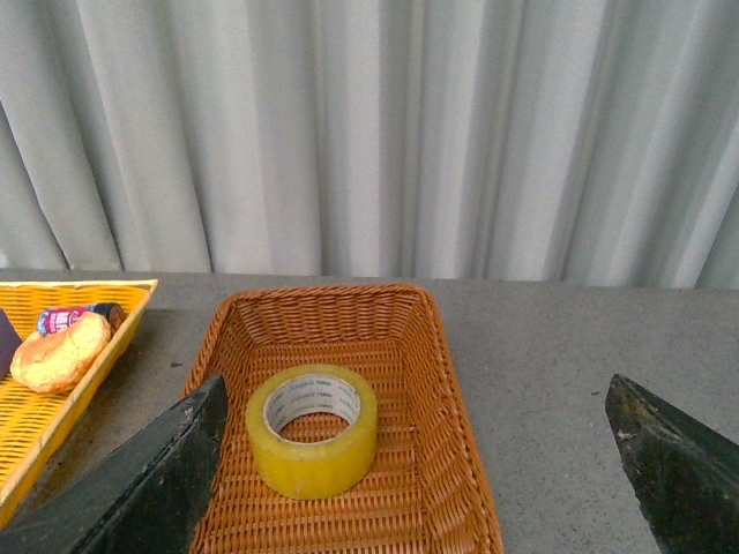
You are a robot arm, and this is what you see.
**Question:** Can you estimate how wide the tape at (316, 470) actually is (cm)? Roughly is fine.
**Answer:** 10 centimeters

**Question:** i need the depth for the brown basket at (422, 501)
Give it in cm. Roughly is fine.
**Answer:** 38 centimeters

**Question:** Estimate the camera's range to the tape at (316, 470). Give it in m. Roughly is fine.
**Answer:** 0.35 meters

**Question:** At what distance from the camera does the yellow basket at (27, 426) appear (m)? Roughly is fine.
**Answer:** 0.45 meters

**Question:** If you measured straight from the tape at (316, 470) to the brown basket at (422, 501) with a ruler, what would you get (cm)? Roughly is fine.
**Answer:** 9 centimeters

